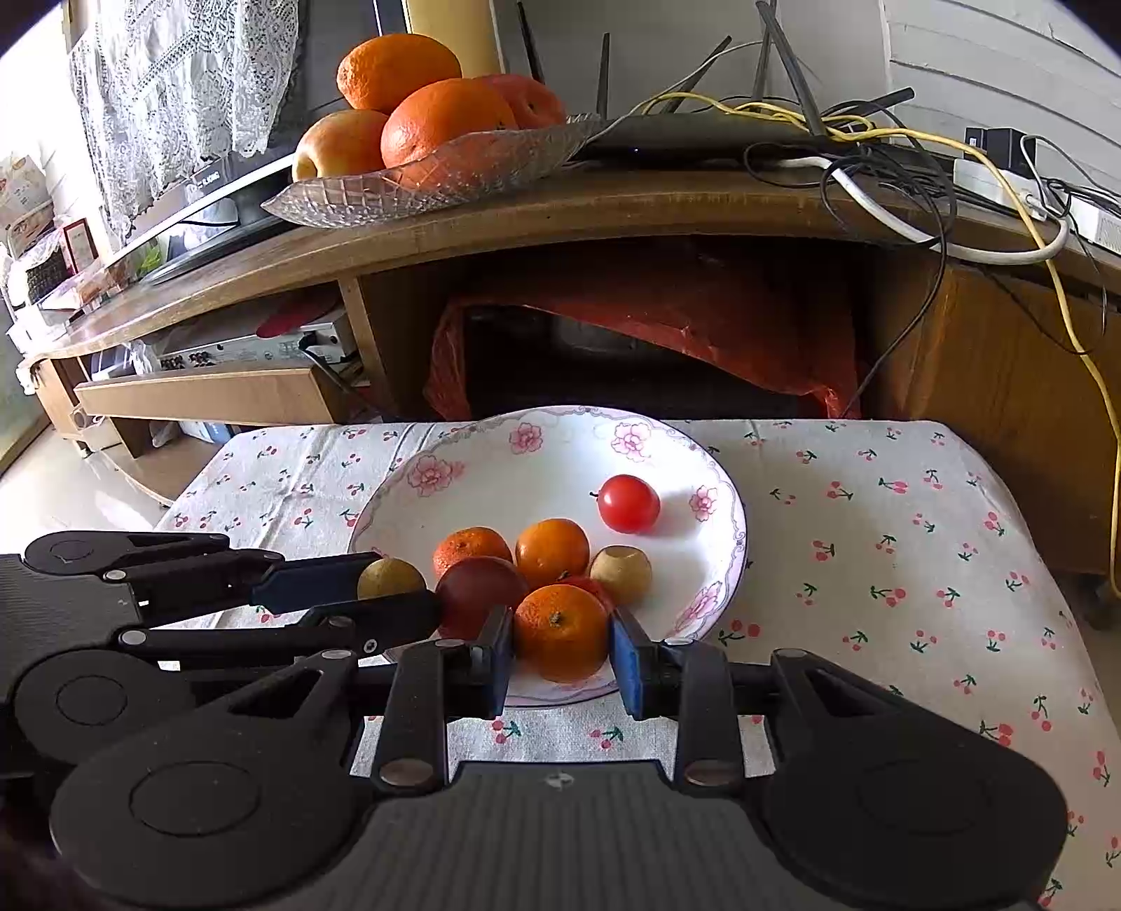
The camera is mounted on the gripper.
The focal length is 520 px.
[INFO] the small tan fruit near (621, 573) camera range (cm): 20.9
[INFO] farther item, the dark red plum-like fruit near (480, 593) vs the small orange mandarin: dark red plum-like fruit
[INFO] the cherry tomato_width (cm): 3.0
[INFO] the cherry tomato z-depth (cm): 23.8
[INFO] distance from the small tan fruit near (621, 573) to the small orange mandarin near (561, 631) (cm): 8.2
